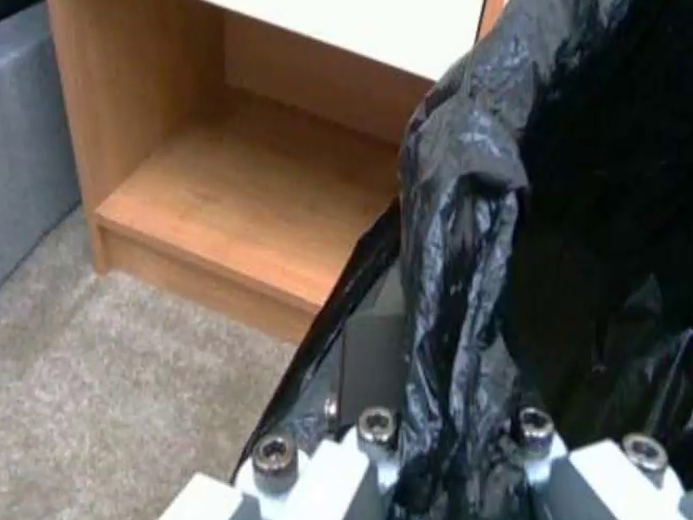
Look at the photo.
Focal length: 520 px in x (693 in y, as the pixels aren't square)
The point at (47, 116) is how far from the camera? Reply in plain English. Answer: The camera is separated from the point at (47, 116) by 61.0 cm.
From where this photo was taken, how far away is the point at (365, 99)? Reply in plain English. Answer: From the lens, the point at (365, 99) is about 76.4 cm away.
Guess how far the point at (24, 514) is from the lens. Reply in plain English. Answer: The z-distance from the camera to the point at (24, 514) is 43.8 cm.
Tell me the distance between the camera and the point at (219, 236). Reply in plain English. Answer: The point at (219, 236) appears at a camera distance of 58.9 cm.
